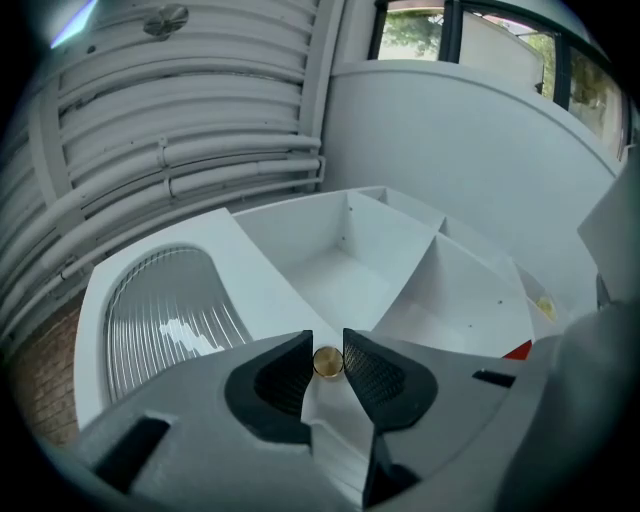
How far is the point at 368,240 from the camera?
0.524m

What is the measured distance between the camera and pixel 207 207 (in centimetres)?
70.4

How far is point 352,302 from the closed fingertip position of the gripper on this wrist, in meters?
0.350

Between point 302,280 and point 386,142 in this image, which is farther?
point 386,142

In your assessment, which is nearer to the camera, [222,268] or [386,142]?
[222,268]

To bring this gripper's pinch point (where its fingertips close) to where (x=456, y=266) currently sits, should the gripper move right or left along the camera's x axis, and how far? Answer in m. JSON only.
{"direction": "right", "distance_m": 0.351}

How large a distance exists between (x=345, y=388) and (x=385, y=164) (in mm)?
1153

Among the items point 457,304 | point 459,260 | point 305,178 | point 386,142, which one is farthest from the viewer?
point 305,178

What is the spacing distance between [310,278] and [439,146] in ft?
3.257

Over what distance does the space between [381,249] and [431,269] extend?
6.79 inches

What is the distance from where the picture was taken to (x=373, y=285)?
1.649 feet

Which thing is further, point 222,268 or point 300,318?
point 222,268

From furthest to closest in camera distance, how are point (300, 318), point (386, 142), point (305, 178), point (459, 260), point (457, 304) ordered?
point (305, 178)
point (386, 142)
point (457, 304)
point (459, 260)
point (300, 318)

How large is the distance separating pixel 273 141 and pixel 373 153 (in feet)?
2.187

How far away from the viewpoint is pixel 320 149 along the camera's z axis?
119.8 cm

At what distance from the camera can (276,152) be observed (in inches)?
43.02

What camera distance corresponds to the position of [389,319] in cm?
40.3

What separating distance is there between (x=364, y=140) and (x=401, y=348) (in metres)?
1.237

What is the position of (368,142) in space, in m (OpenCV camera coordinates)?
(0.305, -0.798, 0.902)

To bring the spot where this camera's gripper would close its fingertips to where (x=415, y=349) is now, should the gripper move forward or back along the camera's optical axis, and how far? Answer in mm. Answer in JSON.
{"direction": "back", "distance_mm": 42}

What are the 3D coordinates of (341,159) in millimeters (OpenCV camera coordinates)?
(132, -781, 1109)

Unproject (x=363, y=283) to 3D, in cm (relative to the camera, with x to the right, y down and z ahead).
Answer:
(13.1, 9.7, 50.3)

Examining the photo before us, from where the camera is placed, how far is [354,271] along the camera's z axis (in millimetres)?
541

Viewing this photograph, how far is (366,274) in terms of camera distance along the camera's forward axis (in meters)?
0.537

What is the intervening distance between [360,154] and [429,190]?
0.554 metres

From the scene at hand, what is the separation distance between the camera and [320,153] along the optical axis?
1218mm

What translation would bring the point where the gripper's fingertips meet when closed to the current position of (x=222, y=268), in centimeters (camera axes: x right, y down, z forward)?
(-12.7, -3.8, 4.6)
